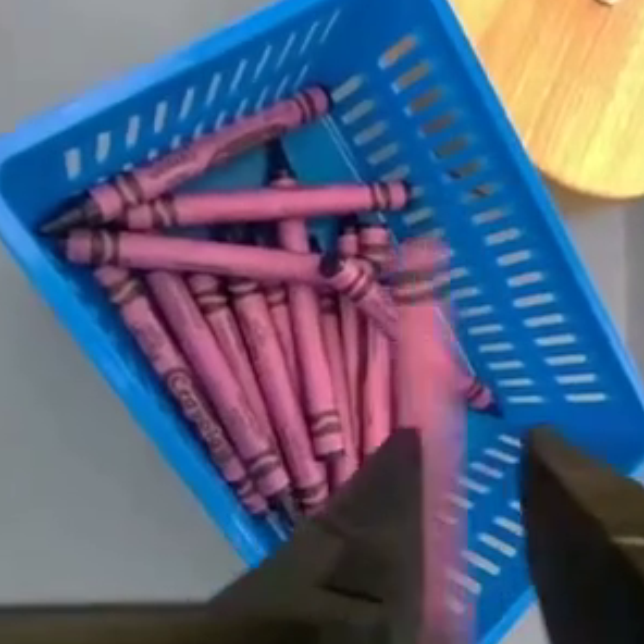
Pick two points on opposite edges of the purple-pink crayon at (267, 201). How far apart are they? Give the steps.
Real size ~ 7.8 cm
Opposite edges: (124, 214), (408, 189)
Apparent size = sqrt((408 - 124)**2 + (214 - 189)**2) = 285 px
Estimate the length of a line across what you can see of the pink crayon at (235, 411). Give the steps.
Real size ~ 7.0 cm
Opposite edges: (159, 273), (286, 504)
Apparent size = sqrt((286 - 159)**2 + (504 - 273)**2) = 264 px
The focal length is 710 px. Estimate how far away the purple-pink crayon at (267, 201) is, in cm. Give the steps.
Depth = focal length * real size / apparent size = 710 * 7.8 / 285 = 19.4 cm
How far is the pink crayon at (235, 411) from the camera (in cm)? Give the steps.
Depth = focal length * real size / apparent size = 710 * 7.0 / 264 = 18.8 cm
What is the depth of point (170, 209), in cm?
17.3
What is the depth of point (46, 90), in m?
0.177
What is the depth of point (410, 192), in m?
0.207
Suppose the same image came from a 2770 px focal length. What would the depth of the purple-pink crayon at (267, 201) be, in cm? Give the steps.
Depth = focal length * real size / apparent size = 2770 * 7.8 / 285 = 75.8 cm
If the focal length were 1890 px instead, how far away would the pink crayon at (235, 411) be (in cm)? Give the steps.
Depth = focal length * real size / apparent size = 1890 * 7.0 / 264 = 50.1 cm
